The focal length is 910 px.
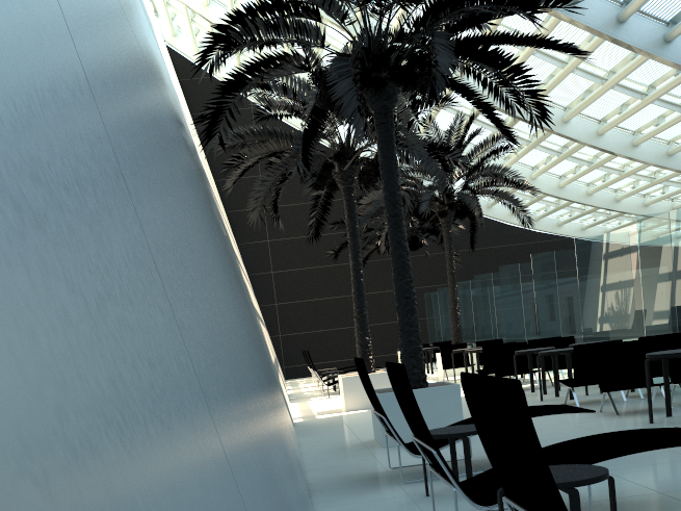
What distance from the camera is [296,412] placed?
58.4 ft

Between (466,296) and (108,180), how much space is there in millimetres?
26823

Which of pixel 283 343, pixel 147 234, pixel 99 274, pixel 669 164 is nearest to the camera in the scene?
pixel 99 274

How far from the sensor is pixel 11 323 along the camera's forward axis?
2.18 ft

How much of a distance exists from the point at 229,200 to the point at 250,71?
82.6ft

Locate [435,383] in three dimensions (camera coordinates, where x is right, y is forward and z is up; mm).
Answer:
(1228, 11674, -1638)

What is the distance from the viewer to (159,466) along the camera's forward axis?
103 cm

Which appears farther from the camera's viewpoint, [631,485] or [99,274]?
[631,485]

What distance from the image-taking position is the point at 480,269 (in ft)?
120

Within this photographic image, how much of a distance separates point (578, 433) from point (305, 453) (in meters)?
3.29

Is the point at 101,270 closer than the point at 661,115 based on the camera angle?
Yes

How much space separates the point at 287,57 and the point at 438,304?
2337 centimetres

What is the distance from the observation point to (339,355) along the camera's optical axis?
3579 cm

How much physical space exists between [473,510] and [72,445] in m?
6.02

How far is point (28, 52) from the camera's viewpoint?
1256 millimetres

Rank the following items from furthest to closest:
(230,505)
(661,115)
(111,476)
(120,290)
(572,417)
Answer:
(661,115) → (572,417) → (230,505) → (120,290) → (111,476)

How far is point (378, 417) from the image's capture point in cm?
877

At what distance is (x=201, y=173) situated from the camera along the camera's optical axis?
11715 mm

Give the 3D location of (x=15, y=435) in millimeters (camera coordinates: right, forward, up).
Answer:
(-208, 567, -113)

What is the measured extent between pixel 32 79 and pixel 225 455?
88 centimetres

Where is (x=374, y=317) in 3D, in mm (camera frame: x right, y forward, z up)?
(1355, 36016, -2451)

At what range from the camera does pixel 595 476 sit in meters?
4.43

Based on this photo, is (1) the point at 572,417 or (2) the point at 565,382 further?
(2) the point at 565,382
